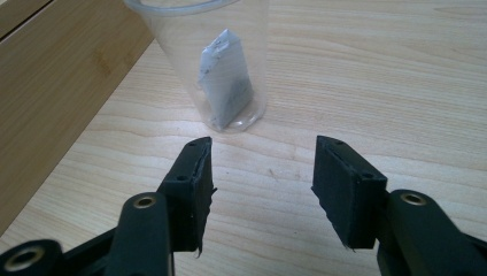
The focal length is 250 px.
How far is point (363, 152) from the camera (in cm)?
15.4
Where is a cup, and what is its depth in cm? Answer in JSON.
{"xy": [210, 32], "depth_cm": 10.3}
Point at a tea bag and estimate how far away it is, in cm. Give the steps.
Position in the image: (224, 79)
Edges: (200, 85), (247, 73)
Span in pixels = √((247 - 200)² + (85 - 73)²) = 49 px
Physical span ≈ 2.6 cm
Depth = focal length × physical span / span in pixels = 250 × 2.6 / 49 = 13.3 cm
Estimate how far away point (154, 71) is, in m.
0.223
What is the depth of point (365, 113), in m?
0.170
